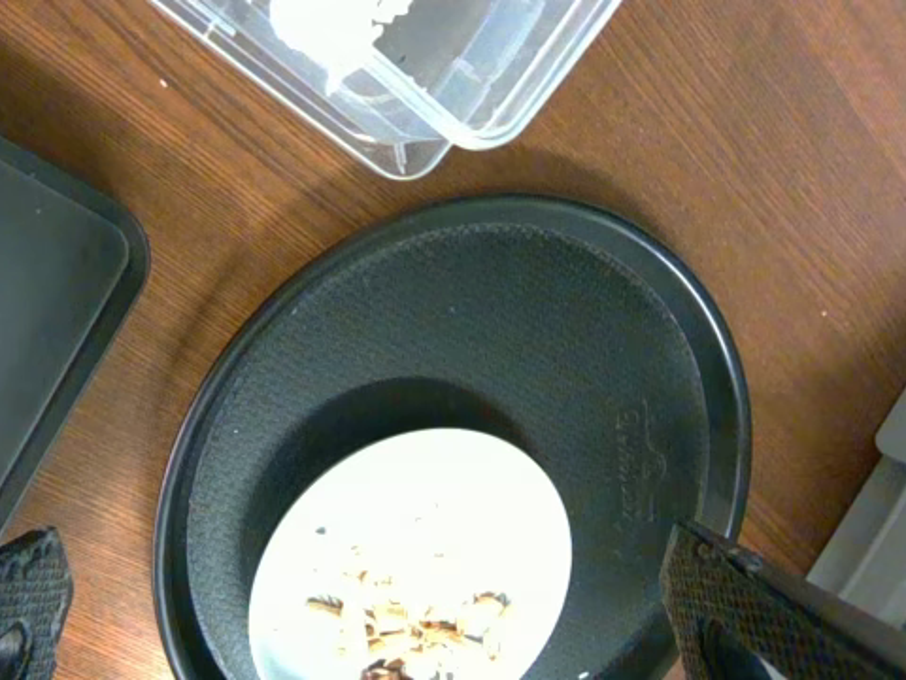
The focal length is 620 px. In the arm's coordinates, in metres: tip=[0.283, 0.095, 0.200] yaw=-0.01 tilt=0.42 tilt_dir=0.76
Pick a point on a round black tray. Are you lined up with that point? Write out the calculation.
Round black tray: at (503, 318)
Spot straight below the gripper: (235, 343)
Gap right in the picture ≈ 0.144 m
Gap up in the picture ≈ 0.006 m
Picture right, in the arm's axes = (cos(yaw), sin(yaw)) = (cos(-0.01), sin(-0.01)) = (1.000, -0.010)
Picture up, in the arm's axes = (-sin(yaw), cos(yaw)) = (0.010, 1.000)
Move = gap right × picture right + gap up × picture up = 0.144 × (1.000, -0.010) + 0.006 × (0.010, 1.000) = (0.144, 0.005) m
Target = tip + move = (0.283, 0.095) + (0.144, 0.005) = (0.427, 0.100) m
Length of the move = √(0.144² + 0.005²) = 0.144 m
Lined up (within 0.02 m)? 0.144 ≥ 0.02, so no
